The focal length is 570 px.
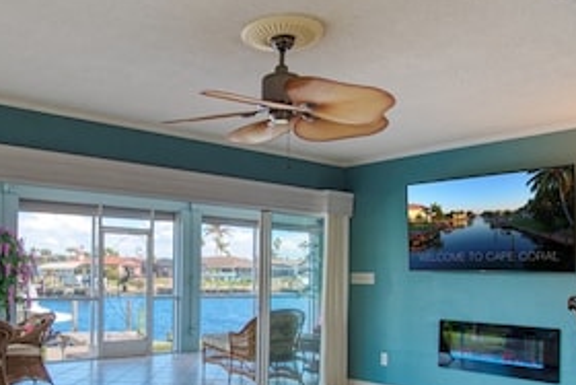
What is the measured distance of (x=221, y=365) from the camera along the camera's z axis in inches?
255

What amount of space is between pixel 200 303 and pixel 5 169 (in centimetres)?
556

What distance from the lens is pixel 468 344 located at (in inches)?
217

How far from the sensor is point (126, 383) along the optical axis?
240 inches

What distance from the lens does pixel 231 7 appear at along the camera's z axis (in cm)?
277

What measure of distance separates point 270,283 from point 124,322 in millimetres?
3434

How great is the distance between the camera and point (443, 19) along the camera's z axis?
309 centimetres

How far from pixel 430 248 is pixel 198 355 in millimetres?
4222

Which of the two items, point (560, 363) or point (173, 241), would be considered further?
point (173, 241)

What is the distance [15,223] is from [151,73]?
16.1 ft

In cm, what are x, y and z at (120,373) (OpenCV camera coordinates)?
(-210, 227, 669)

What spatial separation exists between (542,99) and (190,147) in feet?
8.70

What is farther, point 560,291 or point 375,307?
point 375,307

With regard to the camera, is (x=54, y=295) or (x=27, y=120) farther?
(x=54, y=295)

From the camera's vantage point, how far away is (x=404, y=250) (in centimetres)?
605

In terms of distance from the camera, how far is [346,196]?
6407mm

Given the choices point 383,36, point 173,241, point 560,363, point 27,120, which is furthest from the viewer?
point 173,241

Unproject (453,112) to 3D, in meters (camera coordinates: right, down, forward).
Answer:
(1.17, -0.55, 4.77)

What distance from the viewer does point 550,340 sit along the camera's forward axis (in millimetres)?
5055

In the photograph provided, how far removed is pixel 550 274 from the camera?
16.9 feet

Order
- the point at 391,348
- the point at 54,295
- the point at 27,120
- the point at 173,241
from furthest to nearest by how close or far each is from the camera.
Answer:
the point at 173,241 → the point at 54,295 → the point at 391,348 → the point at 27,120

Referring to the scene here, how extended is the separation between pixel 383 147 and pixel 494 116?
1233 mm

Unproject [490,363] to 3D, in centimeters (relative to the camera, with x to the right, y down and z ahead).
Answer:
(173, 154, 534)
